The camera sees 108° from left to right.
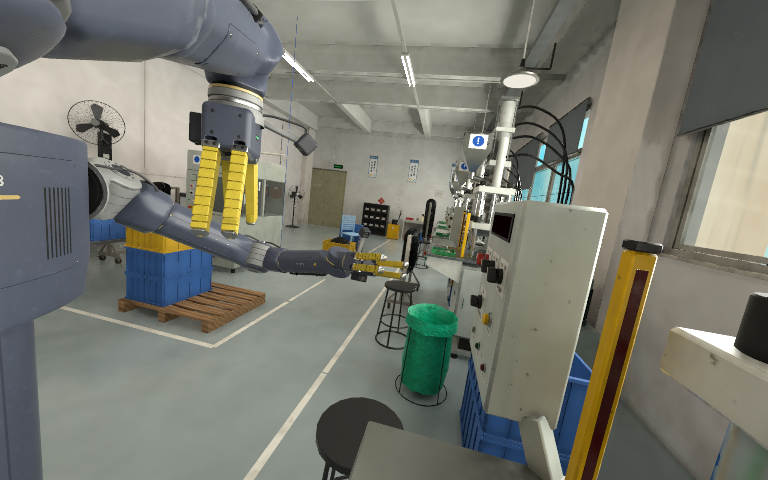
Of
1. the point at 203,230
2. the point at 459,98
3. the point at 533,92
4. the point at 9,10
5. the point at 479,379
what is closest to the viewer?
the point at 9,10

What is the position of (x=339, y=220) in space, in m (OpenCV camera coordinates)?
(-1.726, -0.756, 10.775)

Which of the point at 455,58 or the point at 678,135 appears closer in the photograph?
the point at 678,135

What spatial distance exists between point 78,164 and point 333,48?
19.225 ft

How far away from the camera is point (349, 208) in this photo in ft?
34.971

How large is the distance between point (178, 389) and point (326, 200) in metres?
9.426

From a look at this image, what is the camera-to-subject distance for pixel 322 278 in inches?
170.87

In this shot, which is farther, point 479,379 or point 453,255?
point 453,255

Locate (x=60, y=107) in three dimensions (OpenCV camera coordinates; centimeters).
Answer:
(-446.3, -182.8, 383.2)

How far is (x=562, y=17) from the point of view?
9.373 feet

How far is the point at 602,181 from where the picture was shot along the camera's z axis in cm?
258.0

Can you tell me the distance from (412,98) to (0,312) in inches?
282.21

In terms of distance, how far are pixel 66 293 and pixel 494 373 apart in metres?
0.788

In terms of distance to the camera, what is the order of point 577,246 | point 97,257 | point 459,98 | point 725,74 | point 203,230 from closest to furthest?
point 203,230 < point 577,246 < point 725,74 < point 97,257 < point 459,98

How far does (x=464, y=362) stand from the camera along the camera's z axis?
97.17 inches

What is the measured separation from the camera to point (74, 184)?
0.512 m

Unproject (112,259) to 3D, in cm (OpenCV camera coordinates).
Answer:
(-389.1, 27.9, 398.1)

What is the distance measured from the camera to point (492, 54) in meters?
4.700

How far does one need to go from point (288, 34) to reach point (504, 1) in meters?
3.685

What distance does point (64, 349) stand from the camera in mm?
1975

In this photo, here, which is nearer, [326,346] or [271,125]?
[271,125]

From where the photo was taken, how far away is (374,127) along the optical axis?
32.780 feet

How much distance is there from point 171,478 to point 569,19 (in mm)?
5458
